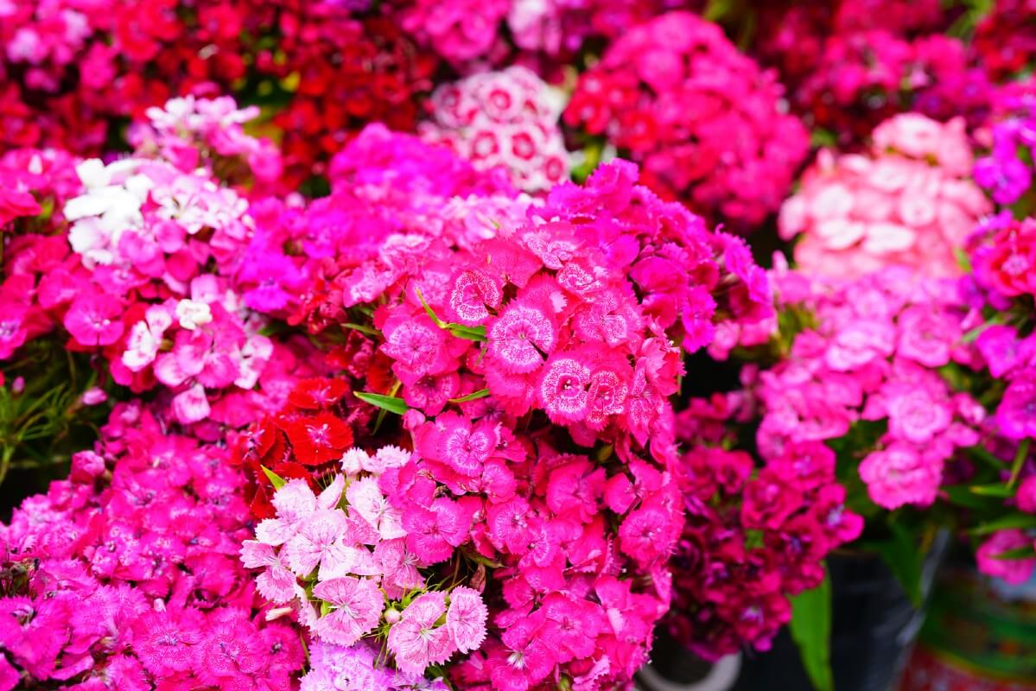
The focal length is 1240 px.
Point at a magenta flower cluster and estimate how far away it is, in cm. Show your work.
Location: (873, 379)
Opposite edges: (822, 280), (933, 499)
Size in the image = √((933 − 822)² + (499 − 280)²) = 246 px
Real size ≈ 10.0 cm
Distance from the camera = focal length × real size / size in the image = 1240 × 10.0 / 246 = 50.4 cm
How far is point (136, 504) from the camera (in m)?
0.432
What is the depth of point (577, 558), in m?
0.392
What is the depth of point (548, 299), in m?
0.384
